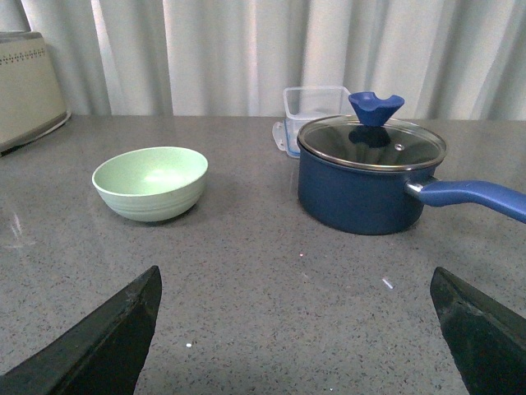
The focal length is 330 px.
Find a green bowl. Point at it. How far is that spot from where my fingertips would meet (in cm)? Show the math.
Where the fingertips would meet: at (289, 275), depth ≈ 10.0 cm
Green bowl: at (149, 183), depth ≈ 44.7 cm
Ahead = object depth − fingertip depth = 44.7 − 10.0 = 34.7 cm
Right of the fingertips ≈ -16.3 cm
Down from the fingertips ≈ -4.6 cm
Total distance = √(ahead² + right² + down²) = √(34.7² + (-16.3)² + (-4.6)²) = 38.6 cm
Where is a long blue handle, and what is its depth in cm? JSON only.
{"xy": [468, 198], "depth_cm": 28.2}
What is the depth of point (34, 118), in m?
0.626
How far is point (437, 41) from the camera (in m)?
0.680
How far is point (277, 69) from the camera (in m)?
0.708
